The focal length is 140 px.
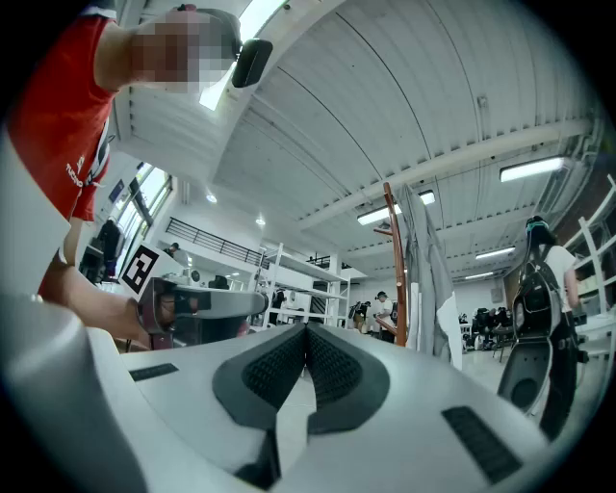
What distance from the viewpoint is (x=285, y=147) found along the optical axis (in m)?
1.614

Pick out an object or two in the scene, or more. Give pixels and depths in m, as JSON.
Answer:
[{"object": "coat stand", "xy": [399, 270], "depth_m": 0.464}]

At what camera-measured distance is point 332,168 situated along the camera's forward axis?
1.838 meters

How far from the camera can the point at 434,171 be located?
135.3cm

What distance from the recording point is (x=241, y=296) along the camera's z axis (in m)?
0.143

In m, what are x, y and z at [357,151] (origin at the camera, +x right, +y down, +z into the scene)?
(0.596, -1.157, 1.539)

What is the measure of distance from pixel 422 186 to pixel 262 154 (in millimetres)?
2331

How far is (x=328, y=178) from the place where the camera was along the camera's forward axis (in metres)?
1.994

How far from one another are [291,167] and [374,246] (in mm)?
2877

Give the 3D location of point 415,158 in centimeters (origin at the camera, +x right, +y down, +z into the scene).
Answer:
(133.9, -110.8, 141.7)

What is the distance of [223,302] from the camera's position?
0.434 feet

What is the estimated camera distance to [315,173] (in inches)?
76.67

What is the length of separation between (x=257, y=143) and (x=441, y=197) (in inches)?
113.24

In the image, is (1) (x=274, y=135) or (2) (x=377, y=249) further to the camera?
(2) (x=377, y=249)

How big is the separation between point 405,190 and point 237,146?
2.058m

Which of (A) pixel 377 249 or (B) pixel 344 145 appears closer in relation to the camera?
(B) pixel 344 145

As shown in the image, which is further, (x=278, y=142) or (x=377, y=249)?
(x=377, y=249)

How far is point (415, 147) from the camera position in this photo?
4.249 ft
